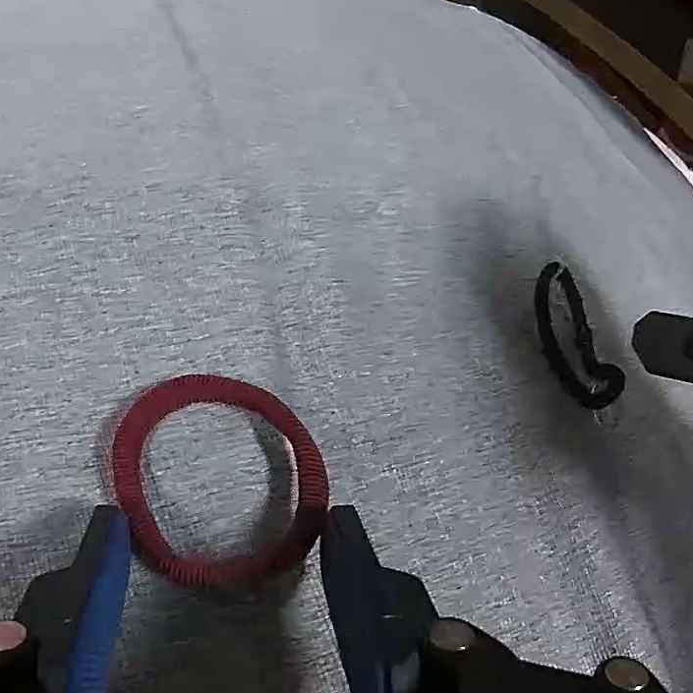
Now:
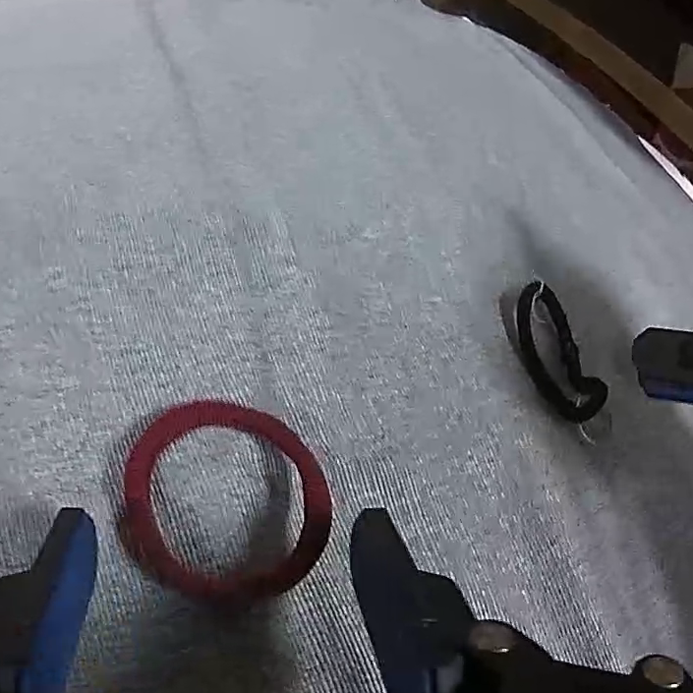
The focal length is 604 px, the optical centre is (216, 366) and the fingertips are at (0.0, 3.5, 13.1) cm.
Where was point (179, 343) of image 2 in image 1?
[190, 316]
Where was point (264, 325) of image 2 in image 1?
[278, 299]
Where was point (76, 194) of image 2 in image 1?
[84, 167]
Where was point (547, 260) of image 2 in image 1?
[560, 247]
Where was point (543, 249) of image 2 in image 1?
[557, 235]
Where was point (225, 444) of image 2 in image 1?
[227, 421]
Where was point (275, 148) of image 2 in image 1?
[288, 128]
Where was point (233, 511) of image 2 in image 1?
[234, 490]
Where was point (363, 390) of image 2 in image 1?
[378, 367]
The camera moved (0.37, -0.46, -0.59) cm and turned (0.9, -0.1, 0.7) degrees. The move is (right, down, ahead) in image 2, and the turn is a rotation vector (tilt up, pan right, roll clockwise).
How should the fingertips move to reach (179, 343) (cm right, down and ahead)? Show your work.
Same point in image 1: (190, 316)
Lens distortion: small
With the camera's turn undone = (190, 316) rotated by (-0.9, 0.1, -0.7) degrees = (191, 326)
Shift in y = 326 − 343 = -17 px
Pixels from centre = 326 − 366 = -40 px
Depth = (focal length × move down − pixels from centre × move ahead) ÷ shift = (604 × (-0.46) − (-40) × (-0.59)) ÷ (-17) = (-277.84 − 23.6) ÷ (-17) = -301.44 ÷ (-17) = 17.7 cm
Right of the camera = (x − centre x) × depth ÷ focal length = (179 − 216) × 17.7 ÷ 604 = -1.1 cm
Down from the camera = (y − centre y) × depth ÷ focal length = (343 − 366) × 17.7 ÷ 604 = -0.7 cm
From the fingertips = (right, down, depth) − fingertips = (-1.1, -0.7, 17.7) − (0.0, 3.5, 13.1) = (-1.1, -4.2, 4.6) cm
Between the fingers? no
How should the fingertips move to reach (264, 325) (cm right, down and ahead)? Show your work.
Same point in image 1: (278, 299)
Lens distortion: too large to triangulate
Estimated depth ≈ 18.5 cm
Right of the camera = (x − centre x) × depth ÷ focal length = (264 − 216) × 18.5 ÷ 604 = 1.5 cm
Down from the camera = (y − centre y) × depth ÷ focal length = (325 − 366) × 18.5 ÷ 604 = -1.3 cm
From the fingertips = (right, down, depth) − fingertips = (1.5, -1.3, 18.5) − (0.0, 3.5, 13.1) = (1.5, -4.8, 5.4) cm
Between the fingers? no
